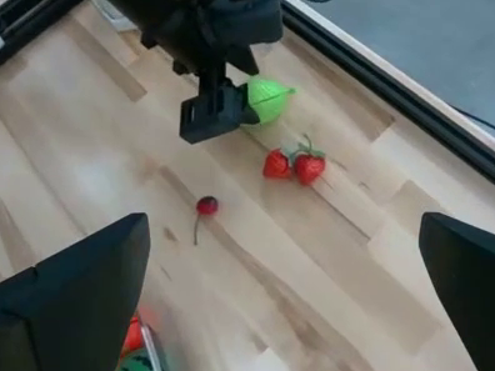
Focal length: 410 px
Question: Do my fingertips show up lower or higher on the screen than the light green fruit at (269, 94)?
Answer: lower

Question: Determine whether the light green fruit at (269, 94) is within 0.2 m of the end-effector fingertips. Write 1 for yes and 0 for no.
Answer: 0

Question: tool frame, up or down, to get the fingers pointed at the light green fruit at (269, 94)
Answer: down

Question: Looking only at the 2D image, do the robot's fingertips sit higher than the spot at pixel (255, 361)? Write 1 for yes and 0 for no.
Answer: 1

